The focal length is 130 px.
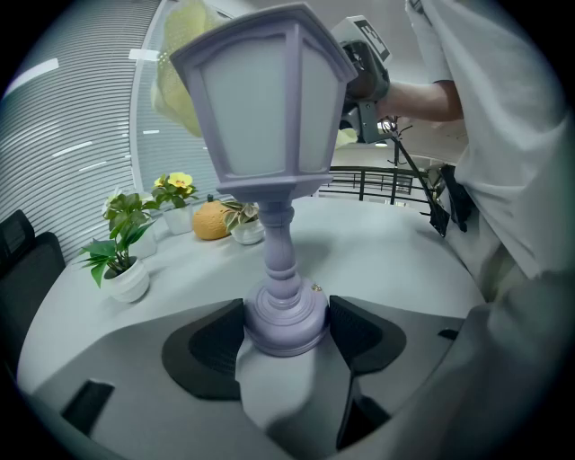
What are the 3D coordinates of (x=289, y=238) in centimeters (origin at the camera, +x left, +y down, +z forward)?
(-0.2, 0.5, 8.7)

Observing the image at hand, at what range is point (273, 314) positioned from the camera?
8.5 cm

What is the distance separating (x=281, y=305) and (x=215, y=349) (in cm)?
5.0

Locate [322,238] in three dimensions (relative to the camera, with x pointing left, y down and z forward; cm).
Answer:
(-6.2, 1.4, 23.8)

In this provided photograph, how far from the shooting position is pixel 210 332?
4.9 centimetres

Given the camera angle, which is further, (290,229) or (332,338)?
(290,229)

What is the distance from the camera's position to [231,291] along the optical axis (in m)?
0.135

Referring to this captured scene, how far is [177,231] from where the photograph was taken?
0.292 meters

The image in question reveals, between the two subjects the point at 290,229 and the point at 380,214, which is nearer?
the point at 290,229

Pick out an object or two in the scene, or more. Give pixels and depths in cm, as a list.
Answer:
- lamp [266, 108]: 2.8 cm

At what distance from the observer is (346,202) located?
49.9cm

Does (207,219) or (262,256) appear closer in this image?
(262,256)

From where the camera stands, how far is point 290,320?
0.083 meters

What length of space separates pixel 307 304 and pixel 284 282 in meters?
0.028

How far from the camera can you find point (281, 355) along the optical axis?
7.5 cm

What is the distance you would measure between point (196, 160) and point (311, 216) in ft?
2.482

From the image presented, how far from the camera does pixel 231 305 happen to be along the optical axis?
75 mm

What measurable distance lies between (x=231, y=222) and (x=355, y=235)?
214mm
